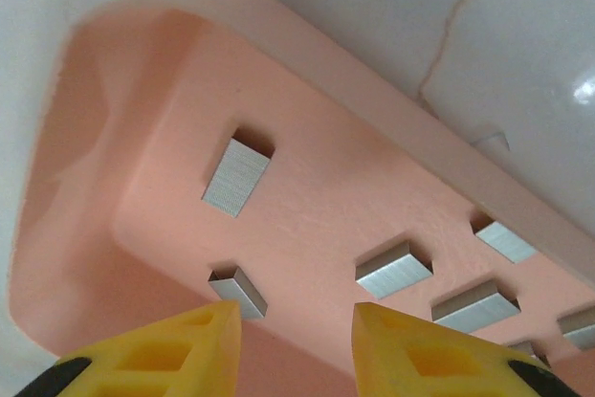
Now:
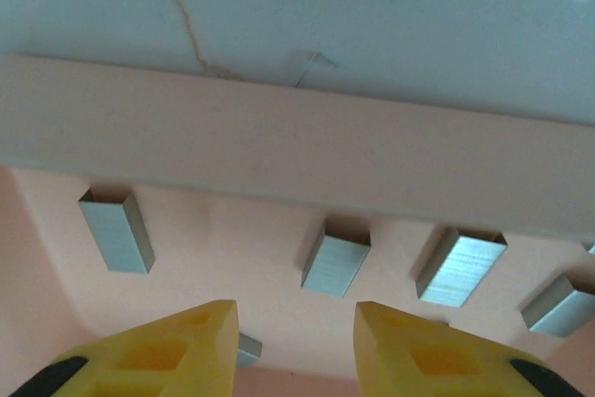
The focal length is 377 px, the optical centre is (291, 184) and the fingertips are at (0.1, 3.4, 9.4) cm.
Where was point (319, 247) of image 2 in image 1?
[395, 259]
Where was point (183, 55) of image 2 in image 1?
[411, 80]
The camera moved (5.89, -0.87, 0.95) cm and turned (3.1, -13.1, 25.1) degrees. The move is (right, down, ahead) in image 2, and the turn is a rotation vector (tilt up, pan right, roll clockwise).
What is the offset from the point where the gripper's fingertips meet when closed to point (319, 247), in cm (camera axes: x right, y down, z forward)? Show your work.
Same point in image 1: (395, 259)
Lens distortion: small
Without the rotation = (395, 259) rotated by (-3.1, 13.1, -25.1) degrees = (525, 211)
Parallax in x = 525 − 319 = 206 px
Pixels from centre = 525 − 291 = 234 px
Depth = (focal length × move right − pixels from centre × move ahead) / parallax = (377 × 5.89 − 234 × 0.95) / 206 = (2220.53 − 222.3) / 206 = 1998.23 / 206 = 9.7 cm
Right of the camera = (x − centre x) × depth / focal length = (319 − 291) × 9.7 / 377 = 0.7 cm
Down from the camera = (y − centre y) × depth / focal length = (247 − 184) × 9.7 / 377 = 1.6 cm
From the fingertips = (right, down, depth) − fingertips = (0.7, 1.6, 9.7) − (0.1, 3.4, 9.4) = (0.6, -1.8, 0.3) cm
If I closed now, would that point be between the fingertips? maybe
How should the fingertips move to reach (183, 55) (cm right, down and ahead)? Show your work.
Same point in image 1: (411, 80)
Lens distortion: small
Without the rotation = (411, 80) rotated by (-3.1, 13.1, -25.1) degrees = (451, 30)
Parallax in x = 451 − 183 = 268 px
Pixels from centre = 451 − 291 = 160 px
Depth = (focal length × move right − pixels from centre × move ahead) / parallax = (377 × 5.89 − 160 × 0.95) / 268 = (2220.53 − 152) / 268 = 2068.53 / 268 = 7.7 cm
Right of the camera = (x − centre x) × depth / focal length = (183 − 291) × 7.7 / 377 = -2.2 cm
Down from the camera = (y − centre y) × depth / focal length = (55 − 184) × 7.7 / 377 = -2.6 cm
From the fingertips = (right, down, depth) − fingertips = (-2.2, -2.6, 7.7) − (0.1, 3.4, 9.4) = (-2.3, -6.0, -1.7) cm
If I closed now, would that point be between the fingertips? no
